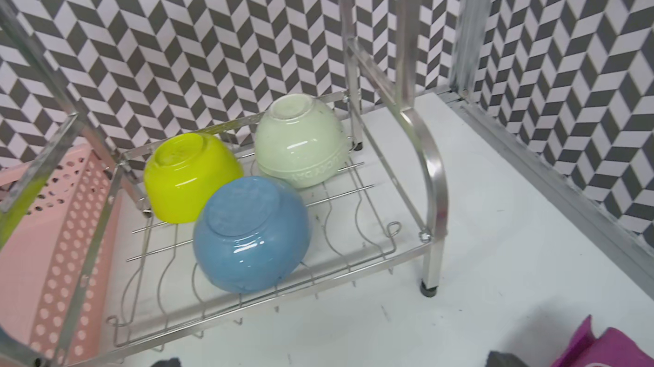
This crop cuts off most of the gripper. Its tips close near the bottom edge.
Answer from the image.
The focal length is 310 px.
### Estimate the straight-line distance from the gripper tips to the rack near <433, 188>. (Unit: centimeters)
16.2 cm

